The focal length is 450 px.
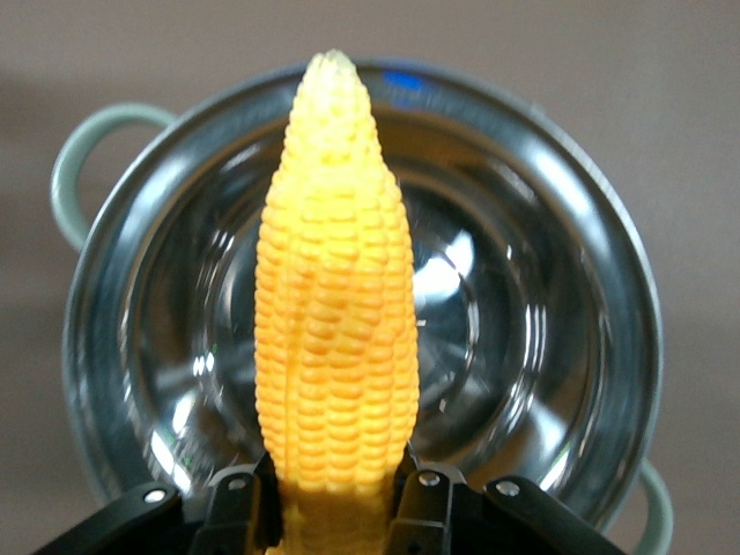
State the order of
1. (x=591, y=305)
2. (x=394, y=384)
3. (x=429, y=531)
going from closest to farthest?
(x=429, y=531)
(x=394, y=384)
(x=591, y=305)

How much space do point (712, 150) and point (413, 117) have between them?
0.263 meters

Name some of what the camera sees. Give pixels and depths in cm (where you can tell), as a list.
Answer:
- whole cob (337, 335): 11.2 cm
- pale loop handle (87, 162)

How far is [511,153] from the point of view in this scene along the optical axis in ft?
0.510

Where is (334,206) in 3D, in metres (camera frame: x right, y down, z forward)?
(-0.009, -0.017, 0.106)

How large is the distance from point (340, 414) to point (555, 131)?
119mm

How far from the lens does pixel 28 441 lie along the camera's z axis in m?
0.319

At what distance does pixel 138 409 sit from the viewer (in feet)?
0.566

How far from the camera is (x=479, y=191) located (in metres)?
0.179

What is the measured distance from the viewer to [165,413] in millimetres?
178

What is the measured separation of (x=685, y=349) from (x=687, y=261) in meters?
0.061

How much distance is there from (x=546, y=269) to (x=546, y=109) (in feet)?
0.560

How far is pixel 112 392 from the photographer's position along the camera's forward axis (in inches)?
6.60

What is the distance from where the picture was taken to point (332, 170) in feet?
0.351

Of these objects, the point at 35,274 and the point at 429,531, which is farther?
the point at 35,274

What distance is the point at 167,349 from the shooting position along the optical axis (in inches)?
7.10

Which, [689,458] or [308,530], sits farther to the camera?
[689,458]

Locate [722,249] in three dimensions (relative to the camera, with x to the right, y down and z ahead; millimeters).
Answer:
(240, -21, 305)
